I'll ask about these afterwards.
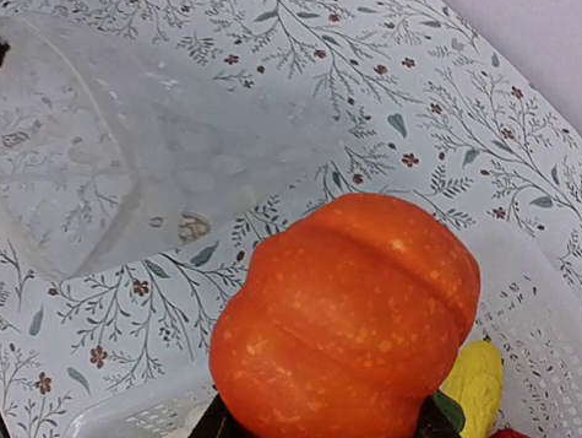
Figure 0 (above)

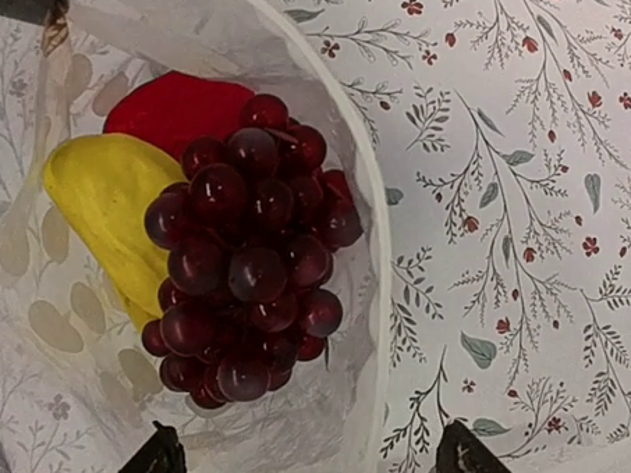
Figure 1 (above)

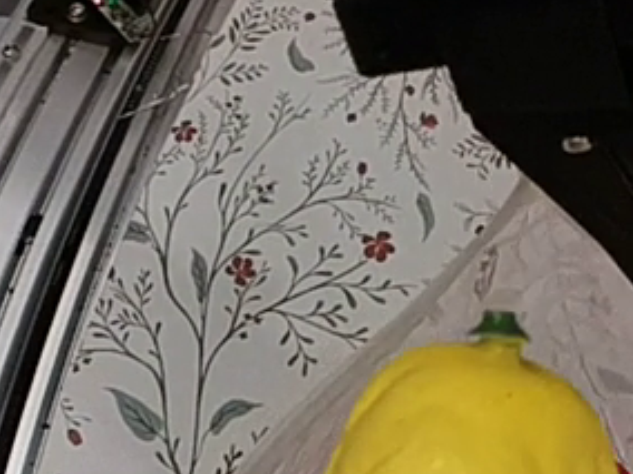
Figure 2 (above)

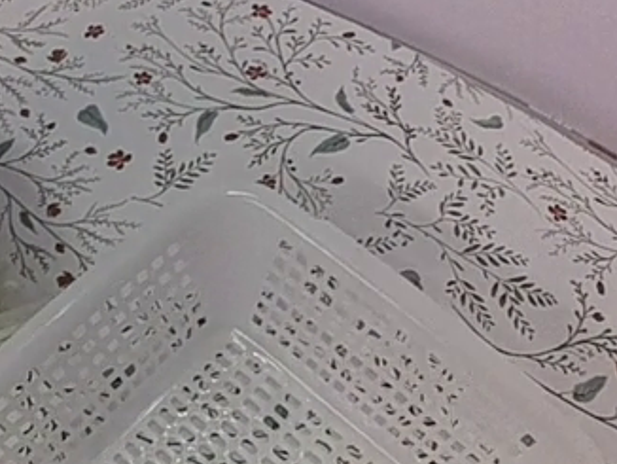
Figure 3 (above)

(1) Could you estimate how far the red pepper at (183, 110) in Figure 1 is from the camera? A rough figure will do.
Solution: 21 cm, roughly.
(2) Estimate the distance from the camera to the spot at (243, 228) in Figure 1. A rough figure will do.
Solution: Looks like 16 cm.
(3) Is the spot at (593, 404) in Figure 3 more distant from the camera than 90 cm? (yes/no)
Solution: no
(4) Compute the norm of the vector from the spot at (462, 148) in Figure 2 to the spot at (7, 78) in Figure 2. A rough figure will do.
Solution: It's about 28 cm.
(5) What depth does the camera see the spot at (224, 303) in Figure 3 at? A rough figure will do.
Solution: Looks like 37 cm.
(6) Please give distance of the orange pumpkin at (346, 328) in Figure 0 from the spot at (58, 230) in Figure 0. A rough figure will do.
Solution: ~39 cm
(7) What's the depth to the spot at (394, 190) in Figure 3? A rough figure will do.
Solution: Somewhere near 46 cm.
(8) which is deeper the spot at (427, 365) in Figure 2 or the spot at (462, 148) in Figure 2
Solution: The farther one is the spot at (462, 148) in Figure 2.
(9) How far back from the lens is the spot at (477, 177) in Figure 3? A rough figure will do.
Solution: 48 cm.
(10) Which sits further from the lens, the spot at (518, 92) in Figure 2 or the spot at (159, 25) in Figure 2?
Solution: The spot at (159, 25) in Figure 2 is more distant.
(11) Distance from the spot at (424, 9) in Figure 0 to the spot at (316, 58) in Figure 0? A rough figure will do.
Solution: That's roughly 19 cm.
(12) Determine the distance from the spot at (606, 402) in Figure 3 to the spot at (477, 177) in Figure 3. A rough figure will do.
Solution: That's roughly 19 cm.
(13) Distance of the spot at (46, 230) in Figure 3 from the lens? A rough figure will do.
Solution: Looks like 41 cm.
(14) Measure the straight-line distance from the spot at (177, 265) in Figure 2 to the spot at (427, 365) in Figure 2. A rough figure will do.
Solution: It comes to 32 cm.
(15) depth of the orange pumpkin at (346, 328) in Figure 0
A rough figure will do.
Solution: The orange pumpkin at (346, 328) in Figure 0 sits about 7 cm away.
